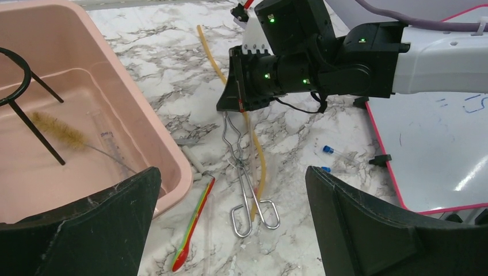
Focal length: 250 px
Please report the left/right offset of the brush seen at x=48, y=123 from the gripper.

left by 0.284 meters

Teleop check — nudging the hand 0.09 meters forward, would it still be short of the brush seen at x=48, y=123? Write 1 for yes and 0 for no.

1

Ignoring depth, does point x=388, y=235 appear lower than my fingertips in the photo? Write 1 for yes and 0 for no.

1

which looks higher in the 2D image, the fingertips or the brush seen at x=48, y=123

the brush seen at x=48, y=123

